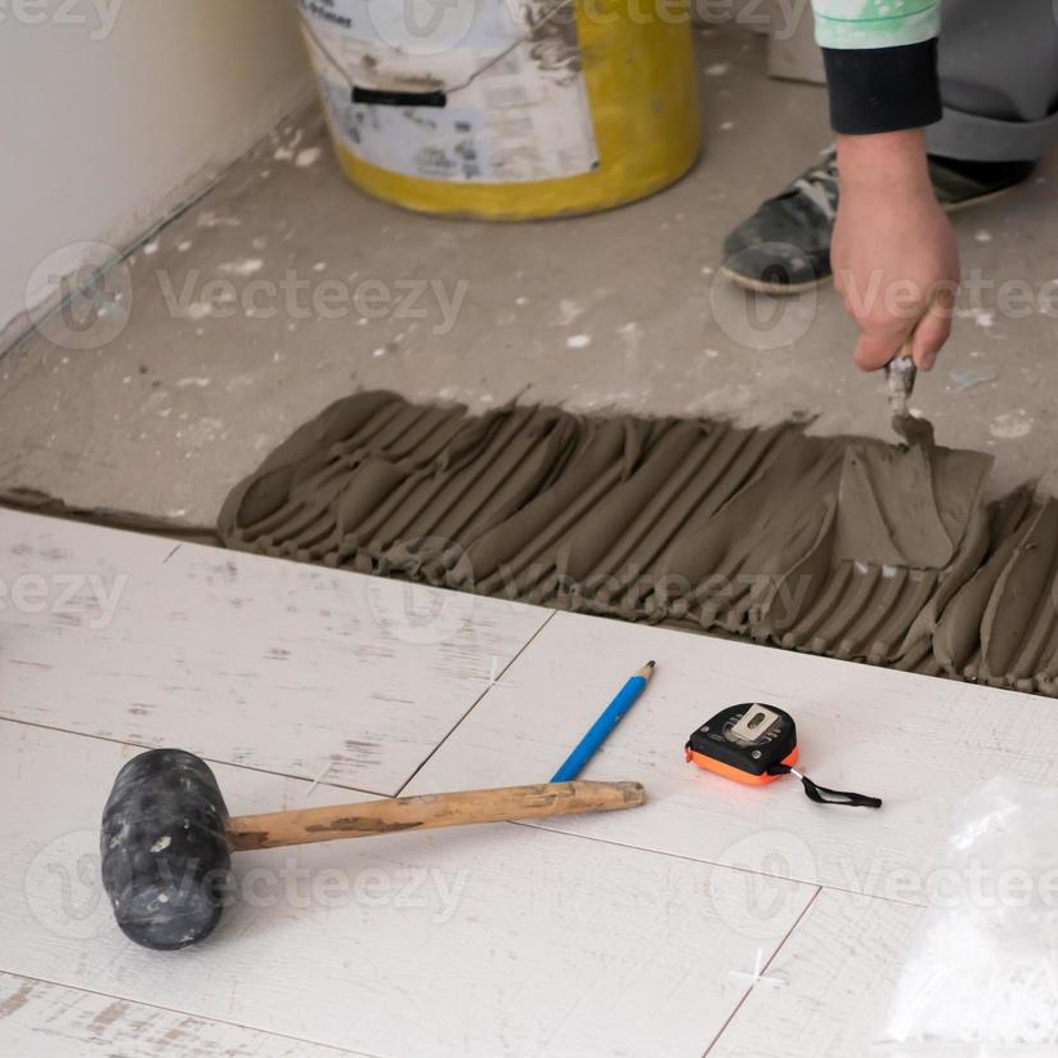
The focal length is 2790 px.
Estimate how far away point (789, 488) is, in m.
1.879
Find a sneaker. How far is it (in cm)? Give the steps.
Location: (812, 214)
Edge pixels: (721, 263), (1031, 165)
Size in the image = sqrt((1031 - 721)**2 + (263 - 165)**2) = 325 px
True size ~ 24.7 cm
Distance = focal length * true size / size in the image = 2790 * 24.7 / 325 = 212.0 cm
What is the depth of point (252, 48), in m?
2.345
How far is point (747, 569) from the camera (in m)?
1.811
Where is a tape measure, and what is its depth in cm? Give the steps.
Location: (760, 752)
Edge pixels: (700, 725), (882, 805)
Size in the image = sqrt((882 - 700)**2 + (805 - 725)**2) = 199 px
True size ~ 11.6 cm
Distance = focal length * true size / size in the image = 2790 * 11.6 / 199 = 162.6 cm
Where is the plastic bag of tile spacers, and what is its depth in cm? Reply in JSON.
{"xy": [1007, 935], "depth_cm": 146.7}
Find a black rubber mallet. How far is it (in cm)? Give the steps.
Location: (201, 837)
Edge pixels: (103, 859), (640, 787)
Size in the image = sqrt((640 - 103)**2 + (859 - 787)**2) = 542 px
True size ~ 29.7 cm
Distance = focal length * true size / size in the image = 2790 * 29.7 / 542 = 152.9 cm
